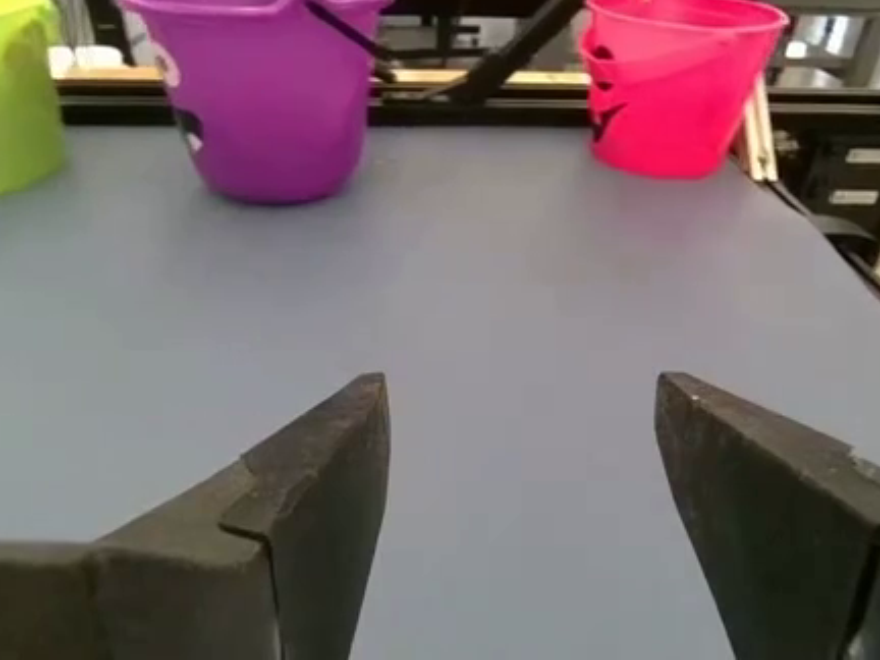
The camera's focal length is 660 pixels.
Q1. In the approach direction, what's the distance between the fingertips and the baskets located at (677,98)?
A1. 39.8cm

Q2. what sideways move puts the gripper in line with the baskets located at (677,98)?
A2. 14.4cm to the right

